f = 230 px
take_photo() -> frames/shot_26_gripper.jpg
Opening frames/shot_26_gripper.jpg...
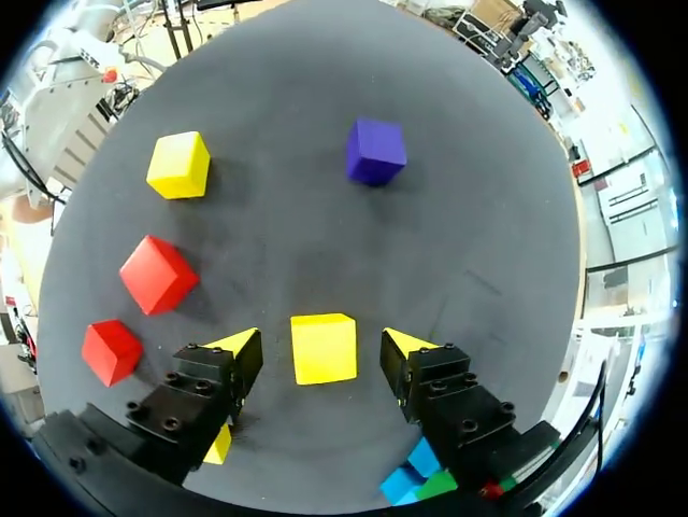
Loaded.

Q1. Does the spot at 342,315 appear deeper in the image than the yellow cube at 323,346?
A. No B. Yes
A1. B. Yes

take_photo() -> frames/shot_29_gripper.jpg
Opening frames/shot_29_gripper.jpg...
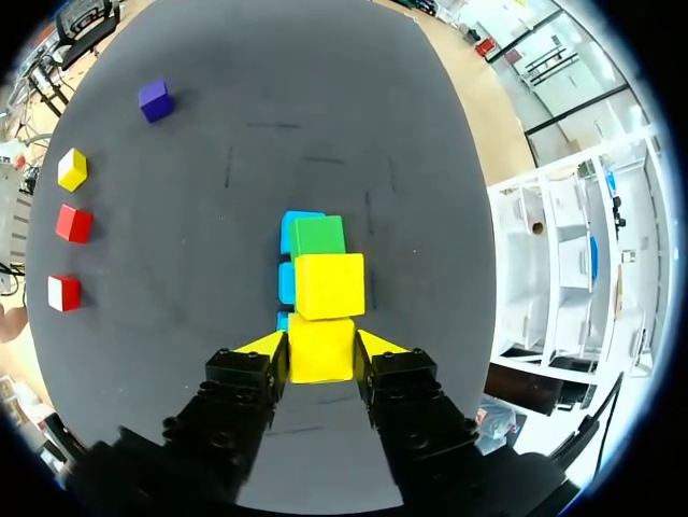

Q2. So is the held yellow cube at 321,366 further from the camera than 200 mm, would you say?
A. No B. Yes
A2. A. No

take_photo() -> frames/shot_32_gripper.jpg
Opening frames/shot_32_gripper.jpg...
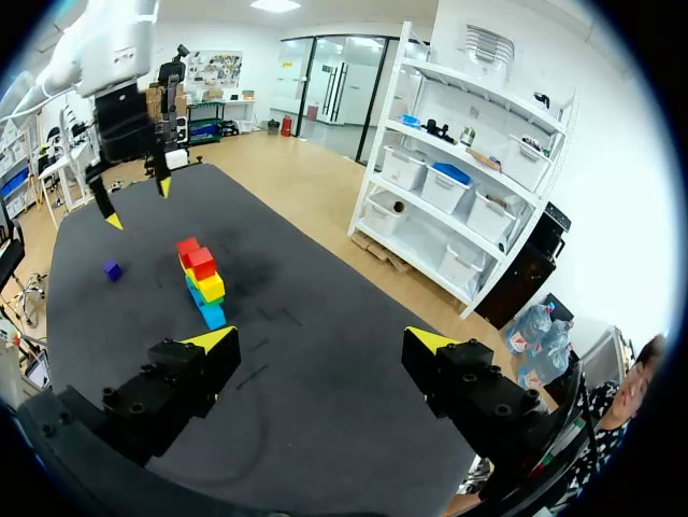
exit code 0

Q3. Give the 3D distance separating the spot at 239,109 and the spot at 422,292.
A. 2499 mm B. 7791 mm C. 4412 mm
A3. C. 4412 mm

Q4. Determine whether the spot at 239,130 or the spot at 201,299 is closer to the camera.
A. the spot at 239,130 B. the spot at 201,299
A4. B. the spot at 201,299

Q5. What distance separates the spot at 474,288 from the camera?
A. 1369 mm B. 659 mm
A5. A. 1369 mm

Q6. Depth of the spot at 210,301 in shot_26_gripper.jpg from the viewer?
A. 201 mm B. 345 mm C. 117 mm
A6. C. 117 mm

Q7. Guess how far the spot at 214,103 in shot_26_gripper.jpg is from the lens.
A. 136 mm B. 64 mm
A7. A. 136 mm

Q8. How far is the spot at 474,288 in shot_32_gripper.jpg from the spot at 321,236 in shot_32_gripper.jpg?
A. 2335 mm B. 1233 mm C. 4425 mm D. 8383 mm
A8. B. 1233 mm

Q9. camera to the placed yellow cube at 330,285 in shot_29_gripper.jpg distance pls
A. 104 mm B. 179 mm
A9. A. 104 mm

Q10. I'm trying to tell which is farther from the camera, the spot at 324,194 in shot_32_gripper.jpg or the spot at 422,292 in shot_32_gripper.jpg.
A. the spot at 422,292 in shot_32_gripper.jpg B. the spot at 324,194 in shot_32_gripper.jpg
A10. B. the spot at 324,194 in shot_32_gripper.jpg

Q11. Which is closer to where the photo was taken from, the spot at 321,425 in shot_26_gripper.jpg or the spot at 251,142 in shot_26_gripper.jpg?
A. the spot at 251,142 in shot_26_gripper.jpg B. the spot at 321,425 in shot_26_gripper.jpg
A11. B. the spot at 321,425 in shot_26_gripper.jpg

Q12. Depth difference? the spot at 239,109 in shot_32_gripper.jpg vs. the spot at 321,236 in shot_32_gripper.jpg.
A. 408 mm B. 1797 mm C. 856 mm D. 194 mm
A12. B. 1797 mm

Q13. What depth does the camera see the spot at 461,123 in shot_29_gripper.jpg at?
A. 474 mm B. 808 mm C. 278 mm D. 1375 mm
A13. C. 278 mm

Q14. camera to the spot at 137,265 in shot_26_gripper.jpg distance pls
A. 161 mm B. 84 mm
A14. B. 84 mm

